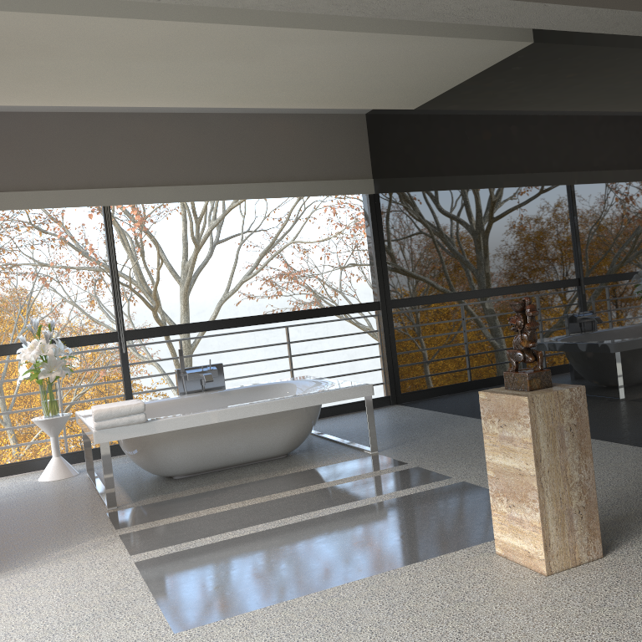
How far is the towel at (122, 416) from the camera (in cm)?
478.4
